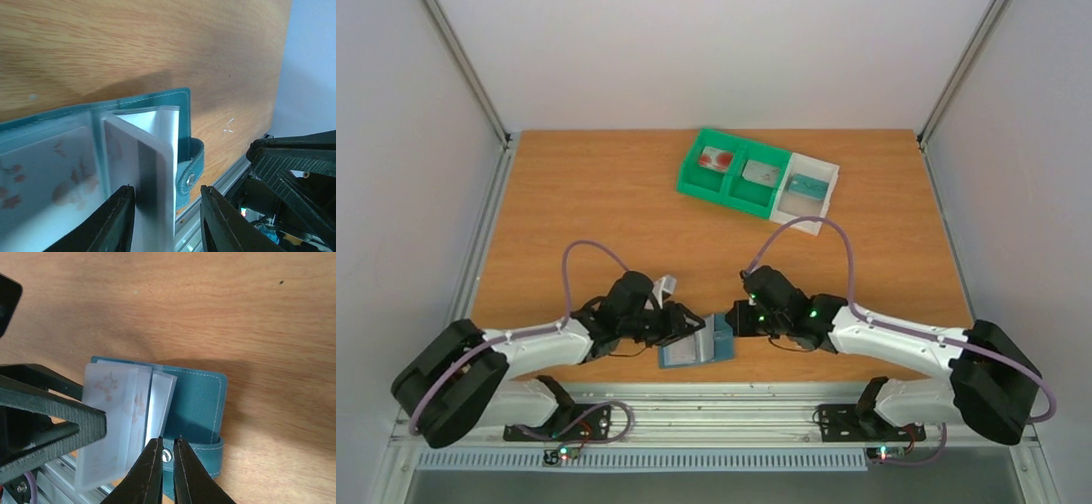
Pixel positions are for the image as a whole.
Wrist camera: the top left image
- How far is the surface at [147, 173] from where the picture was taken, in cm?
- roughly 7.9 cm
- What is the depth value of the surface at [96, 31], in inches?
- roughly 4.3 in
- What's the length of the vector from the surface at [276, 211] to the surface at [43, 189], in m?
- roughly 0.388 m
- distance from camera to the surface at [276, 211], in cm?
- roughly 35.9 cm
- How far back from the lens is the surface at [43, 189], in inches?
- roughly 3.4 in
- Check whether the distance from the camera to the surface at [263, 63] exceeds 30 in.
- nope
